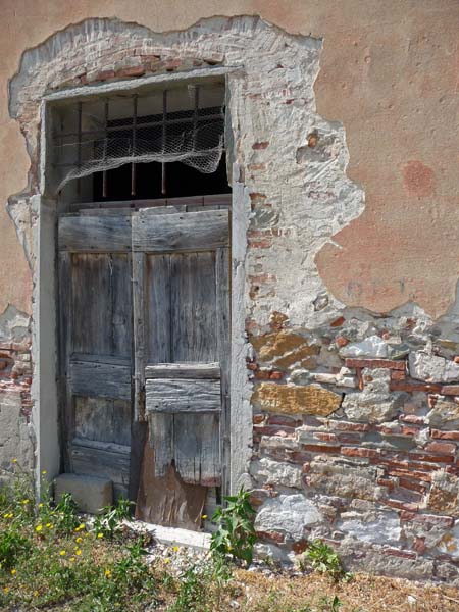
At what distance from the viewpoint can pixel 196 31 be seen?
321 centimetres

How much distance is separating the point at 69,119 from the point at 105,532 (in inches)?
113

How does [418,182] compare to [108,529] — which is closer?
[418,182]

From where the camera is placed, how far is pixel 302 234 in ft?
9.96

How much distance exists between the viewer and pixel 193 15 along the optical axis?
320 centimetres

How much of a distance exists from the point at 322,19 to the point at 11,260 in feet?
8.44

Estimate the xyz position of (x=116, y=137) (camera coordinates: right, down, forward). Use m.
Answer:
(-0.82, -1.23, 3.82)

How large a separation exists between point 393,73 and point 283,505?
2.51 metres

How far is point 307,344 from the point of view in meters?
3.04

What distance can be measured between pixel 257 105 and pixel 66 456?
9.09 feet

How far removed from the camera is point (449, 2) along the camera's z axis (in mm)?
2729

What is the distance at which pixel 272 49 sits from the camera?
305 cm

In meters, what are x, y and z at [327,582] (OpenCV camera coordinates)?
(0.54, 1.52, 2.89)

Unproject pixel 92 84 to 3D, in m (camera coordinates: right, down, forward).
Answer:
(-0.92, -1.48, 3.52)

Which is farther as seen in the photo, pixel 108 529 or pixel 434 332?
pixel 108 529

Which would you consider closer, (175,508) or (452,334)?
(452,334)

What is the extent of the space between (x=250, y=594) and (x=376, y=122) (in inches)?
104

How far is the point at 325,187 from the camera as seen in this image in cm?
298

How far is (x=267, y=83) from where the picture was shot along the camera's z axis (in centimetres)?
309

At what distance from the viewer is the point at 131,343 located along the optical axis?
364 cm

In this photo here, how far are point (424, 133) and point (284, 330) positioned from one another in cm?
131
